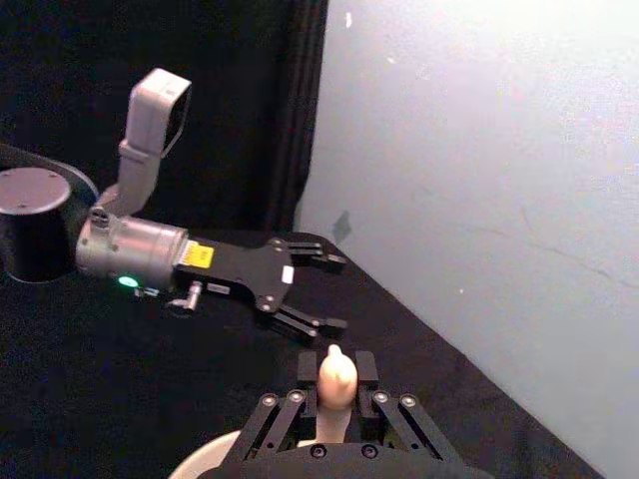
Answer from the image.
**From the camera, how far is the spoon @ x=334, y=374?**
About 14.6 centimeters.

**Guess how far the point at x=190, y=33 is from the lens.**
About 78.7 centimeters.

**Please compute the straight-line distance between the point at x=209, y=50 and the spoon @ x=334, y=374.**
About 83.7 centimeters.

**Which of the point at x=149, y=186 and the point at x=520, y=286 is at the greater distance from the camera?**
The point at x=520, y=286.

**How far off is the point at x=304, y=435 from the point at x=620, y=425?**
About 37.9 centimeters.

**Which would the camera see as farther away: the point at x=209, y=50 or the point at x=620, y=425?**
The point at x=209, y=50.

**How far is the point at x=188, y=382 from where the picture was taken?**
About 38.6 centimeters.

